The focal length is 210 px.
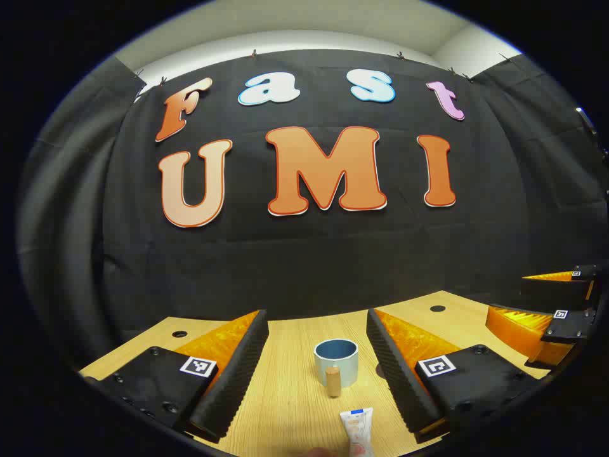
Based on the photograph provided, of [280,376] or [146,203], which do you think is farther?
[146,203]

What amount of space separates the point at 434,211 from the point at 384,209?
22.5 cm

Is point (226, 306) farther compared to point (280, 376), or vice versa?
point (226, 306)

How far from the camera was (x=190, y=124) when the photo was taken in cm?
70.0

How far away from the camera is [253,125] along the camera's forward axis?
2.275 feet

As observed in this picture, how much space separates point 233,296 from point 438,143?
1.12 meters

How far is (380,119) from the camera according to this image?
698mm

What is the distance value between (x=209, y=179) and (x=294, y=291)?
55.1 centimetres

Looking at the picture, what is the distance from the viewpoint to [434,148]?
0.70 m

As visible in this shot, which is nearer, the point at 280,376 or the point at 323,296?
the point at 280,376

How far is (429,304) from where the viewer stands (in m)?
0.58

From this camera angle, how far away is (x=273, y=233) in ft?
2.21

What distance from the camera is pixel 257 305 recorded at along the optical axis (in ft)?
2.19

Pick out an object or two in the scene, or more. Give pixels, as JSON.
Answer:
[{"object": "pale wall", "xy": [318, 40]}, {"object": "desktop", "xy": [292, 407]}]

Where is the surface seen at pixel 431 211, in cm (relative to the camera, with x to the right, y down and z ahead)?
(49.7, -7.8, 68.7)

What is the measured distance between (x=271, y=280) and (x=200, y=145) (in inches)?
26.24

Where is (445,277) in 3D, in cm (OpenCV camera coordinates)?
(58.7, 23.3, 67.7)

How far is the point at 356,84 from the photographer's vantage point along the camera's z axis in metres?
0.70
